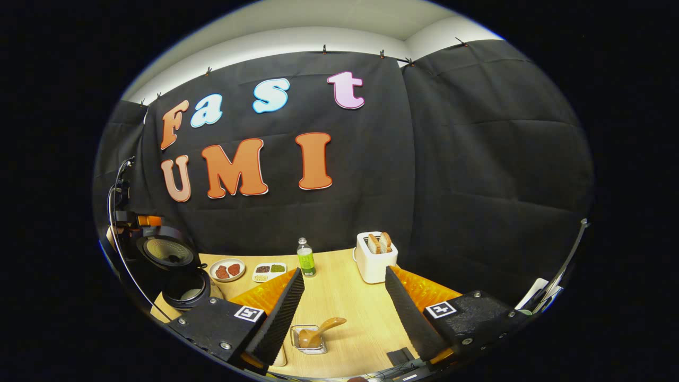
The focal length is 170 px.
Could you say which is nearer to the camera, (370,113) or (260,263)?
(260,263)

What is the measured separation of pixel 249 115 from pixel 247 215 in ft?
1.973

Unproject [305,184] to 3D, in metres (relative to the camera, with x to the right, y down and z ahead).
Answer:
(-0.176, -0.058, 0.834)

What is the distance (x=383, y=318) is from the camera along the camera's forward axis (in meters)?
0.388

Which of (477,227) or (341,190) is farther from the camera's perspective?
(341,190)

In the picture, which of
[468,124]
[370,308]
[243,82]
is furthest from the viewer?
[243,82]

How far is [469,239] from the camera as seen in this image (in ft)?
2.022

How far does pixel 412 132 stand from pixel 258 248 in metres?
1.176

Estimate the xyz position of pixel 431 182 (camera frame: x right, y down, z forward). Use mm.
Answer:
(487, -78, 822)

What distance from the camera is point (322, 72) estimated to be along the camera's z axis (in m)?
0.707

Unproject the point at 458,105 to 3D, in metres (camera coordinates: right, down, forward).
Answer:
(0.570, -0.497, 0.566)

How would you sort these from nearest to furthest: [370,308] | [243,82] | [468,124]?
[370,308] < [468,124] < [243,82]

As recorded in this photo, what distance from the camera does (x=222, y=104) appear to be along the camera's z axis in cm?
63.6

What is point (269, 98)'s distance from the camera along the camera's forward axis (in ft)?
2.276

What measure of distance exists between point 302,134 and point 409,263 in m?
1.102

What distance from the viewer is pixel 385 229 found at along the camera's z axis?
3.149 ft

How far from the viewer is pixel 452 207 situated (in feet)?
2.328

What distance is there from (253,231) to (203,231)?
14.83 inches

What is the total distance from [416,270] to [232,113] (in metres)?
1.536

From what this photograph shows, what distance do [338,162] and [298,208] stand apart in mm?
337

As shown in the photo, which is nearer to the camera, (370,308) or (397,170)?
(370,308)

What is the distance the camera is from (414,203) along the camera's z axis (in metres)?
0.952

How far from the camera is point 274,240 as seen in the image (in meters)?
0.868
